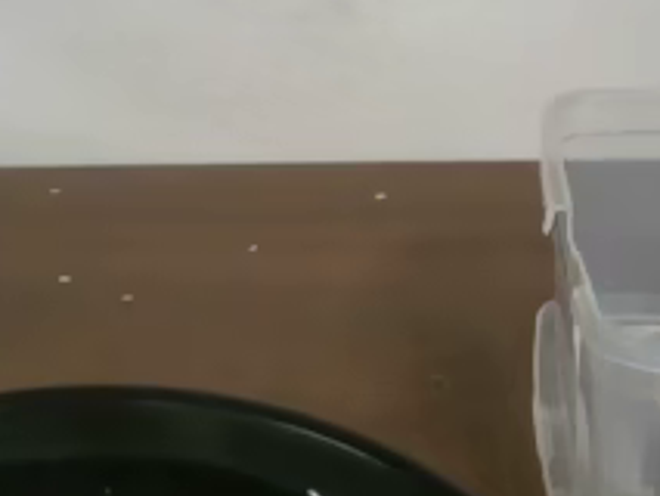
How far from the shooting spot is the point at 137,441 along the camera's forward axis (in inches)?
14.99

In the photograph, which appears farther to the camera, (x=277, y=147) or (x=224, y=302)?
(x=277, y=147)

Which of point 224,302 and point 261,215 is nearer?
point 224,302

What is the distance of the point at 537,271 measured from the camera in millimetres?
503

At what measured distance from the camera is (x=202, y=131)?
630 mm

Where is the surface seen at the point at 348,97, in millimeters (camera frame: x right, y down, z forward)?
(9, -89, 611)

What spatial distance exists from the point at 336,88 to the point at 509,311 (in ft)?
0.658

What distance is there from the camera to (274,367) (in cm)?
43.8

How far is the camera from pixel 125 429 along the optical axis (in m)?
0.383

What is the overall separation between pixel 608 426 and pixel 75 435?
208 mm

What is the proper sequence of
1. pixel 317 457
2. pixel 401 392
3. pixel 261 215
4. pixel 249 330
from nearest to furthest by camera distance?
pixel 317 457 < pixel 401 392 < pixel 249 330 < pixel 261 215

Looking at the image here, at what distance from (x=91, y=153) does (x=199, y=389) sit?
0.270 m

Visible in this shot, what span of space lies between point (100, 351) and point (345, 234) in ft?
0.512

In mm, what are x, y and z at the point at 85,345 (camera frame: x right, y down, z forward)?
(-115, 46, 459)

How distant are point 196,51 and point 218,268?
0.156 m

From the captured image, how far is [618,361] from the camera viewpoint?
0.835 feet

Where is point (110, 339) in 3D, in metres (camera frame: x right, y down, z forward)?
(-0.104, 0.043, 0.463)

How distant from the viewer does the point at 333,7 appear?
587 mm

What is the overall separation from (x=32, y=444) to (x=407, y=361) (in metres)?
0.162

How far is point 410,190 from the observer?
590 mm

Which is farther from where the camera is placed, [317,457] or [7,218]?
[7,218]

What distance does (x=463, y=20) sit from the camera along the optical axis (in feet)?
1.916

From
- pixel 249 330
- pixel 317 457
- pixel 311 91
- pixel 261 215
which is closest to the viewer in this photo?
pixel 317 457
